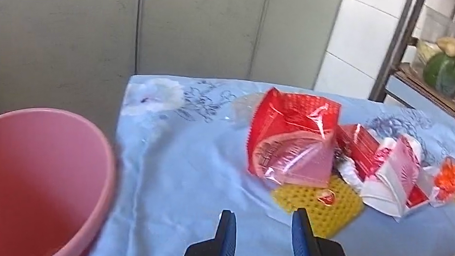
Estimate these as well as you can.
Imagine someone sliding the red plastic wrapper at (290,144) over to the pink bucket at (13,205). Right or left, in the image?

left

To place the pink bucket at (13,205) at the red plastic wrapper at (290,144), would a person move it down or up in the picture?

up

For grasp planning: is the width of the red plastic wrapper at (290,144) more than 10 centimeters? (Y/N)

N

